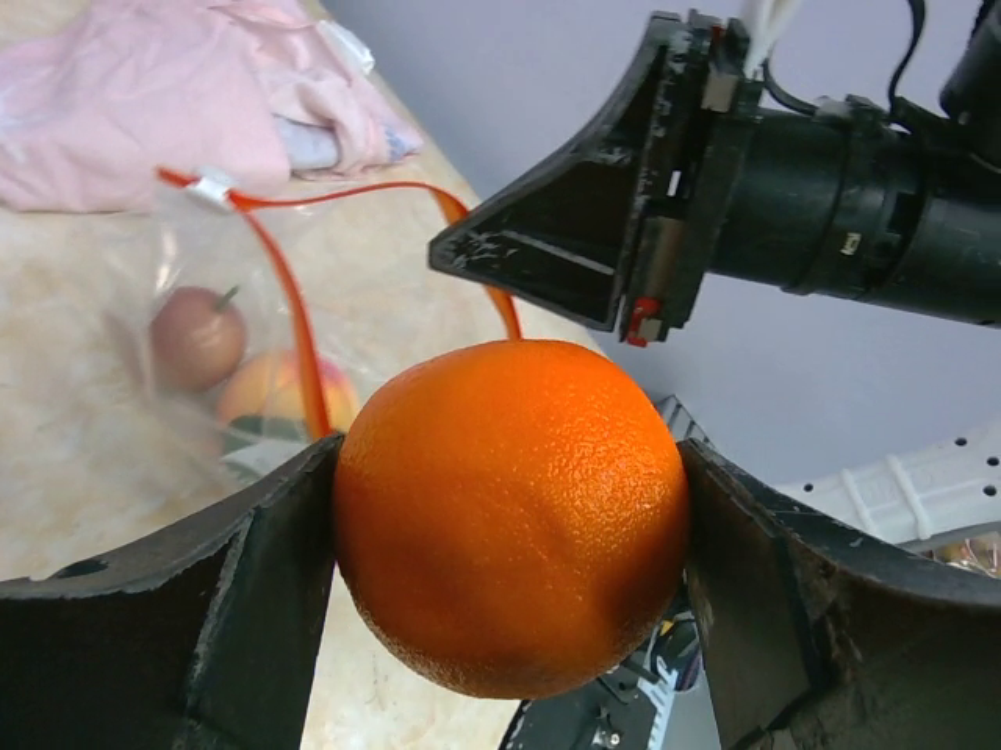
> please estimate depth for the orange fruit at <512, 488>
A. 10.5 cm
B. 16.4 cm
A.
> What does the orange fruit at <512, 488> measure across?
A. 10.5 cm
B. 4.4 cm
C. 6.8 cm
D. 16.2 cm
C.
